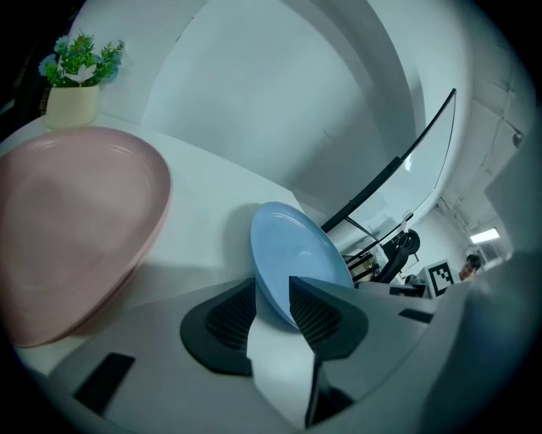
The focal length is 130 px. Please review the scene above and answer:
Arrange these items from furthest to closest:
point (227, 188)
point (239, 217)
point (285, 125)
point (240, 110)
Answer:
1. point (285, 125)
2. point (240, 110)
3. point (227, 188)
4. point (239, 217)

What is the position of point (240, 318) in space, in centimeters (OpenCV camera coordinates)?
(-2.1, 7.0, 7.3)

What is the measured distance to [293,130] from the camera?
47.4 centimetres

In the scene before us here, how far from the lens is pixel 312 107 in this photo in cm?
41.2

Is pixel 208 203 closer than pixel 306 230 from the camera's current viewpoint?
Yes

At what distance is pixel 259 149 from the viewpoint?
50.0 centimetres

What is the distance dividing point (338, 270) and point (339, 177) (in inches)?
26.25

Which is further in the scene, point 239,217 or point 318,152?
point 318,152

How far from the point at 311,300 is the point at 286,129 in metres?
0.57

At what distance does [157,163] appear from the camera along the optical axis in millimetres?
121

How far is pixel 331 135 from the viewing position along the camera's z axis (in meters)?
0.52

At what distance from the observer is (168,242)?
11.0 centimetres

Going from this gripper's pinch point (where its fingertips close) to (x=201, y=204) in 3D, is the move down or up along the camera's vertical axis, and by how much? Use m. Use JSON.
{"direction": "up", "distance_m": 0.070}

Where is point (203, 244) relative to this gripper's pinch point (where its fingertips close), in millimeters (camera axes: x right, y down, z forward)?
(-87, -21, 26)

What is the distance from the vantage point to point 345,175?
0.72 meters

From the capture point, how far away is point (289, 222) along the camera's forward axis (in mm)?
250

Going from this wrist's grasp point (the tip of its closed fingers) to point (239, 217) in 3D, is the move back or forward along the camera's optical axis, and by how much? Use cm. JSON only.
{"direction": "forward", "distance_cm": 9.6}

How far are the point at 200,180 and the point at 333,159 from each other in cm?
66.8

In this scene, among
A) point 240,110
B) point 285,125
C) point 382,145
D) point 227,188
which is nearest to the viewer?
point 227,188

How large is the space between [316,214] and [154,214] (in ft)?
3.11

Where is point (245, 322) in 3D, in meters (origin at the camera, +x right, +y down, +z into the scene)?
(-0.020, 0.079, 0.078)

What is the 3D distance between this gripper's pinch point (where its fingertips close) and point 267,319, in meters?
0.06

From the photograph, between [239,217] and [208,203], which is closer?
[208,203]

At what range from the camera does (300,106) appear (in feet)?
1.32

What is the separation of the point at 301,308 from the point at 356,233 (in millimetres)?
1834

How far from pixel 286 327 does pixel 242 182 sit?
11.25 inches

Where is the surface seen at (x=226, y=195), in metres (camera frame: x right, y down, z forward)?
(-0.083, -0.038, 0.223)
